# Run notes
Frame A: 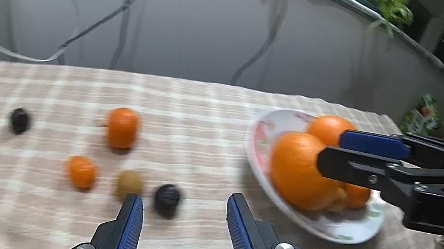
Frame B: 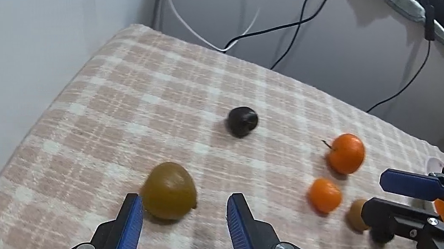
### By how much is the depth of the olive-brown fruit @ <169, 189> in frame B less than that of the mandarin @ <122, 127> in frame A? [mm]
86 mm.

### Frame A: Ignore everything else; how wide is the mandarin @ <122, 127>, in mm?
31 mm.

